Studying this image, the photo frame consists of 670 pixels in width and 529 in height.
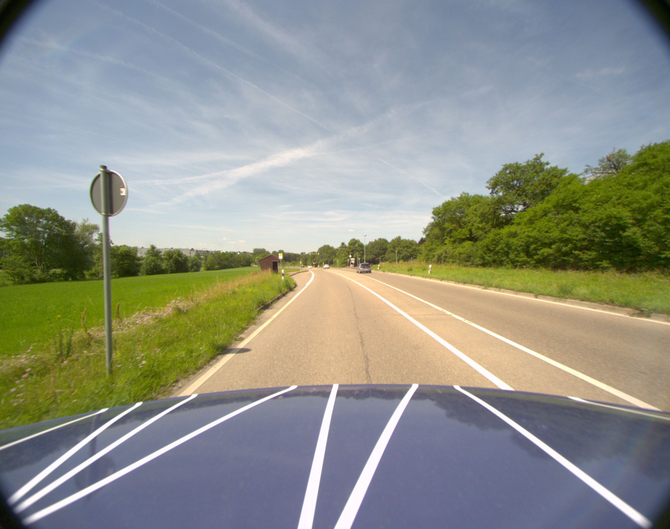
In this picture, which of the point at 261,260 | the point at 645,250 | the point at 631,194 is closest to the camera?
the point at 645,250

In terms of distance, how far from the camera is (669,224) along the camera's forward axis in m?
9.68

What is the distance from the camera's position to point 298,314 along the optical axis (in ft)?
25.6

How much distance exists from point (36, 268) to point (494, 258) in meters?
93.3

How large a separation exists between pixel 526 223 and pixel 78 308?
30.4 m

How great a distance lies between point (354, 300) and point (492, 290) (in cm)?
656

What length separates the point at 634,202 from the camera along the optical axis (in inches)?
424

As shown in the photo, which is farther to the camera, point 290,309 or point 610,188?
point 610,188

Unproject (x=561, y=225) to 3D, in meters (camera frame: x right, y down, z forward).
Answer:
(13.84, -2.53, 14.45)

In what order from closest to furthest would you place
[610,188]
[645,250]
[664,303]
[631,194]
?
[664,303]
[645,250]
[631,194]
[610,188]

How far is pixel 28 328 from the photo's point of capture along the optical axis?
28.7 feet

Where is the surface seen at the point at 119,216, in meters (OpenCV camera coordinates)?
(-2.82, -0.66, 3.06)

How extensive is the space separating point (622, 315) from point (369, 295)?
8046 mm

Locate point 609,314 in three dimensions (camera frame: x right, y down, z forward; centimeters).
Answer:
(705, 122, 607)

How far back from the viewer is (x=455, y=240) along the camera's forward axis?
36.0 meters

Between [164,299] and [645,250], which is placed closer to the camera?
[645,250]

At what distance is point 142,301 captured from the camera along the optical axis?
15148 millimetres

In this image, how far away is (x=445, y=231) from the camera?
43.9 metres

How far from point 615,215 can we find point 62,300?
117 feet

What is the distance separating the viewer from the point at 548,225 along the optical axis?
53.0ft

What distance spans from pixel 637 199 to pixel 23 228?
326 feet

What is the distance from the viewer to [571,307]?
7159 mm

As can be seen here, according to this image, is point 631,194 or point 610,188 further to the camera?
point 610,188
